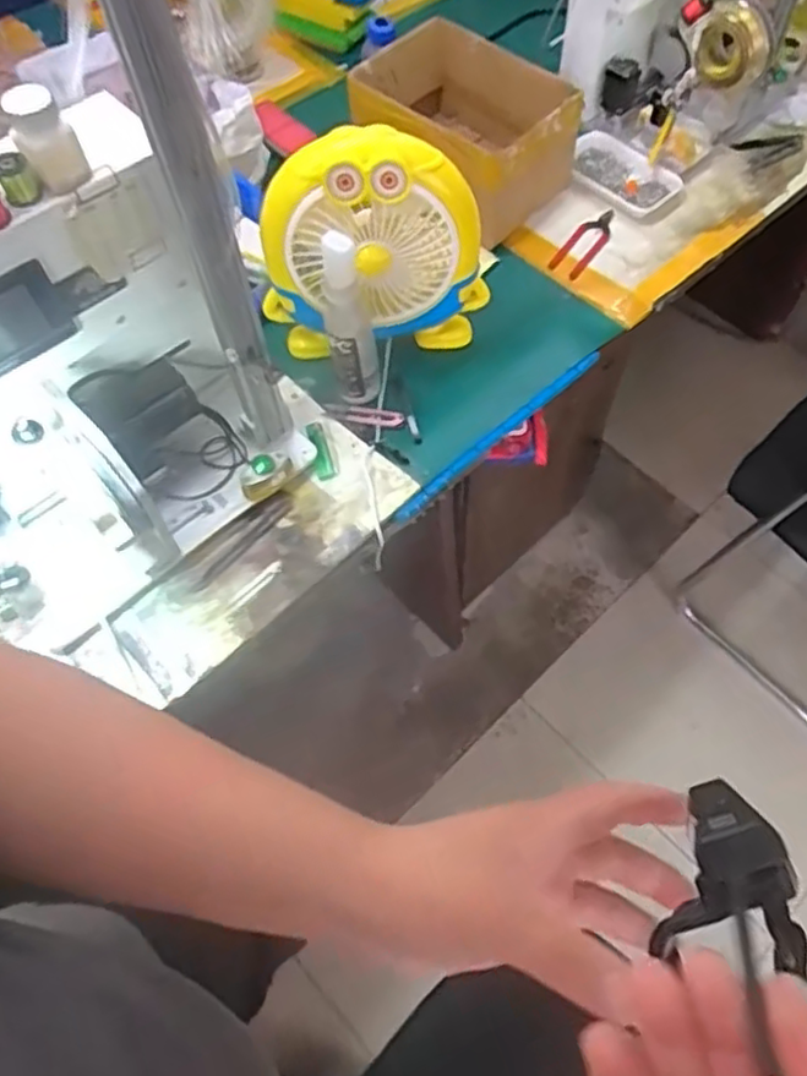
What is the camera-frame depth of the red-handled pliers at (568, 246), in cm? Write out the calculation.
Edge pixels: (547, 268), (613, 212)
Actual span across the view ≈ 12.4 cm
Span in the image = √((613 - 547)² + (268 - 212)²) = 87 px
Focal length ≈ 780 px
Distance from the camera = focal length · actual span / span in the image = 780 · 12.4 / 87 = 111.2 cm
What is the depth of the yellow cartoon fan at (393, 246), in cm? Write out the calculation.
Edge pixels: (379, 124), (381, 339)
Actual span across the view ≈ 24.8 cm
Span in the image = √((381 - 379)² + (339 - 124)²) = 215 px
Distance from the camera = focal length · actual span / span in the image = 780 · 24.8 / 215 = 90.0 cm
